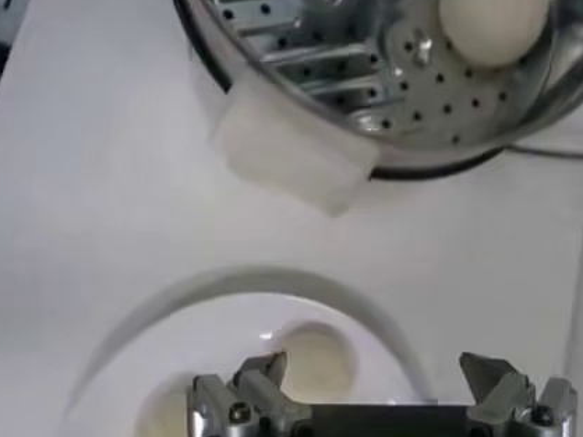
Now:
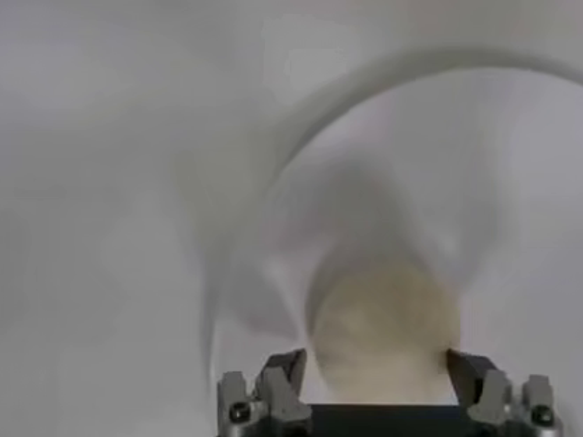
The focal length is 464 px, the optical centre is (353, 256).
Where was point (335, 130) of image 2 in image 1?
[185, 311]
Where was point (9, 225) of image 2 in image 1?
out of view
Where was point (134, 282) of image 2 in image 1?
[28, 374]
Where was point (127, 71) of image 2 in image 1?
[70, 241]
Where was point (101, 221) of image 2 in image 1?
[20, 330]
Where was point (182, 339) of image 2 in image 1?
[47, 418]
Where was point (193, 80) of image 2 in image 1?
[110, 255]
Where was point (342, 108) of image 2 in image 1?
[201, 292]
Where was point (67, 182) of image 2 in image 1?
[7, 300]
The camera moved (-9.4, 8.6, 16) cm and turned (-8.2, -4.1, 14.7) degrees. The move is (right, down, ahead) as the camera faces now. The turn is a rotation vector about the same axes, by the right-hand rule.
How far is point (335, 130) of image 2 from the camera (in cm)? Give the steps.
Same point in image 1: (185, 311)
Lens distortion: small
With the camera's turn undone = (185, 311) rotated by (8.2, 4.1, -14.7) degrees = (234, 280)
Parallax in y = 280 − 130 = 150 px
Pixels from centre = 280 − 256 = 24 px
Depth = (focal length × move down − pixels from centre × move ahead) / parallax = (464 × 8.6 − 24 × 16) / 150 = (3990.4 − 384) / 150 = 3606.4 / 150 = 24.0 cm
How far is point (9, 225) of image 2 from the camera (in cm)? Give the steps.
Same point in image 1: out of view, so can't triangulate
Depth by eye ≈ 23.1 cm
